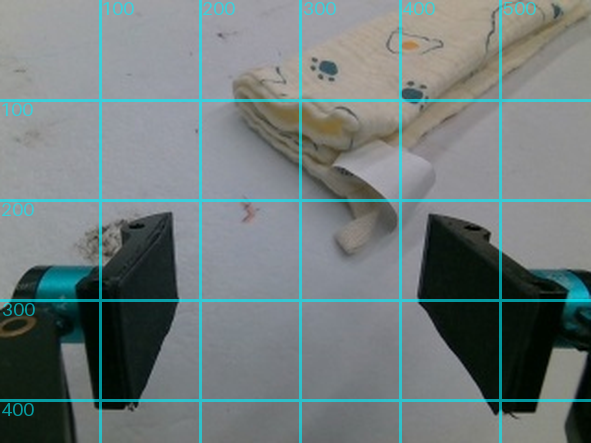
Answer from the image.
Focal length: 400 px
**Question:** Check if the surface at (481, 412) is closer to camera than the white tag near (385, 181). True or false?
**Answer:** true

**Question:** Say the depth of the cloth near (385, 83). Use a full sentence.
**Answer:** In camera coordinates, the cloth near (385, 83) has a depth of 19.6 centimetres.

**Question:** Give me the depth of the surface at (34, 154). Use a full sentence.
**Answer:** The estimated depth of the surface at (34, 154) from the camera is 16.7 centimetres.

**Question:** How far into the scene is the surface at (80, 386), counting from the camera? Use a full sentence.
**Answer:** From the viewpoint of this photo, the surface at (80, 386) is 11.6 centimetres away.

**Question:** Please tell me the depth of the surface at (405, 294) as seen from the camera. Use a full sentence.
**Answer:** The surface at (405, 294) lies at roughly 15.3 centimetres from the camera.

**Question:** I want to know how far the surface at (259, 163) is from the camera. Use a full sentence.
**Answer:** From the lens, the surface at (259, 163) is about 18.3 centimetres away.

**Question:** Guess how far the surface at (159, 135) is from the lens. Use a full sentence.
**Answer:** In camera coordinates, the surface at (159, 135) has a depth of 18.4 centimetres.

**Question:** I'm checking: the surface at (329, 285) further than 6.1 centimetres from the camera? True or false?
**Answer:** true

